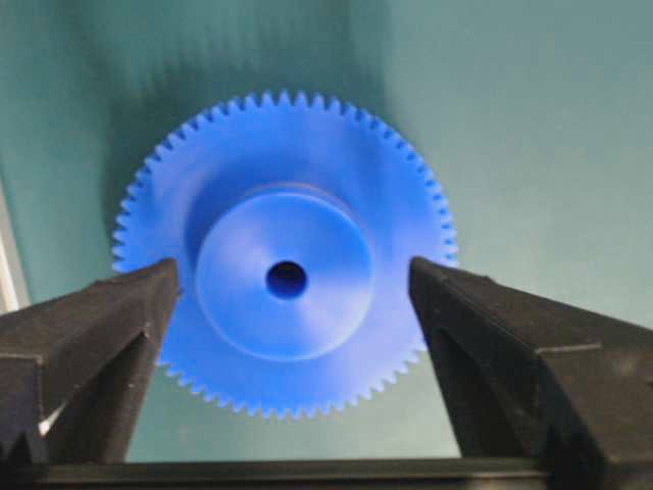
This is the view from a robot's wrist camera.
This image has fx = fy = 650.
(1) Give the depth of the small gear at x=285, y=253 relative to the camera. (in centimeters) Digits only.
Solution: 18.5
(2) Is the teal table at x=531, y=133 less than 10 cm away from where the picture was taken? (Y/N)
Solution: N
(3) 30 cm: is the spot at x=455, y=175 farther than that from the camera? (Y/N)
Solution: N
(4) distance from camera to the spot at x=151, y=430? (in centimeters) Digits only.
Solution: 22.8
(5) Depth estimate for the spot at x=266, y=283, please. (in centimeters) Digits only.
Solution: 18.9
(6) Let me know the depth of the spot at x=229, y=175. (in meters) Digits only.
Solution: 0.186
